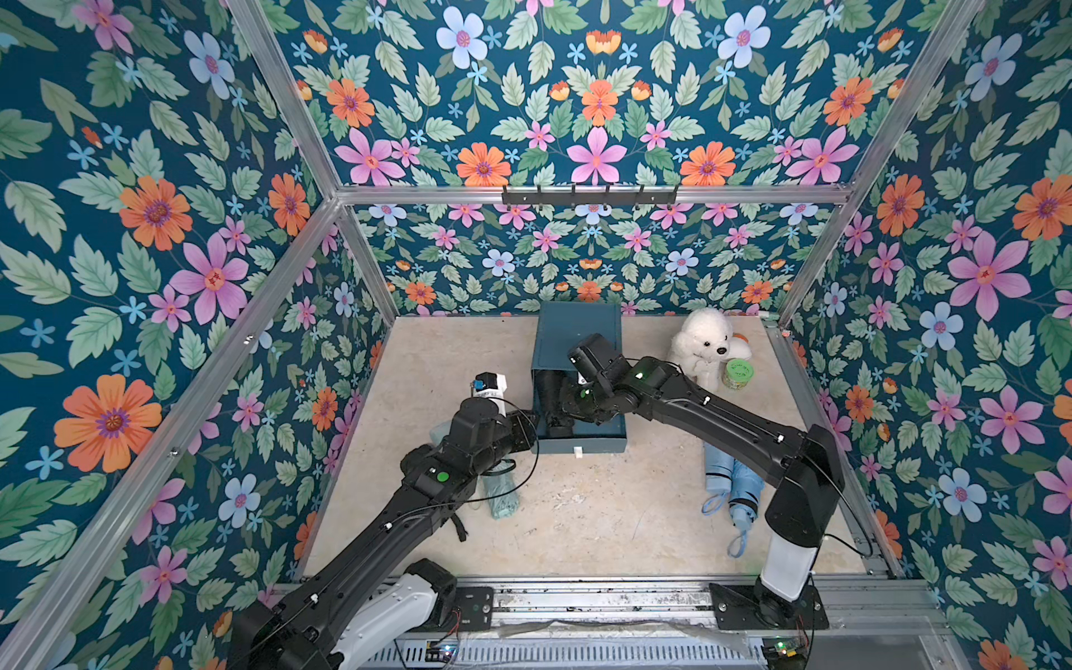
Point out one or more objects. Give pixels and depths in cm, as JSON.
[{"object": "orange white toy", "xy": [740, 348], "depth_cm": 109.3}]
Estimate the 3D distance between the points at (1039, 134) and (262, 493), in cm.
138.4
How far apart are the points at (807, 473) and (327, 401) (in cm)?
97.5
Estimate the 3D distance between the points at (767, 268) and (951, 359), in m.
0.494
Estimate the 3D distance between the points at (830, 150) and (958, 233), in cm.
31.0
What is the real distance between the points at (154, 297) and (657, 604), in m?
0.937
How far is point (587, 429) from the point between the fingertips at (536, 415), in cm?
11.2
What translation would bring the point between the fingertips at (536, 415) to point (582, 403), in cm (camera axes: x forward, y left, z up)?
-8.7, -8.4, 3.3
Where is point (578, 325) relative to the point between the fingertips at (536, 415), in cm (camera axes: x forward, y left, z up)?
10.7, -8.3, 18.1
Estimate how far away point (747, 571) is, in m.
0.800
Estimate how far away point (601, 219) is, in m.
1.020
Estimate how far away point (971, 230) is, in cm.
69.1
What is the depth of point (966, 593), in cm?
70.5
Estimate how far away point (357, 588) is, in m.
0.444
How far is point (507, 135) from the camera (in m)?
0.857
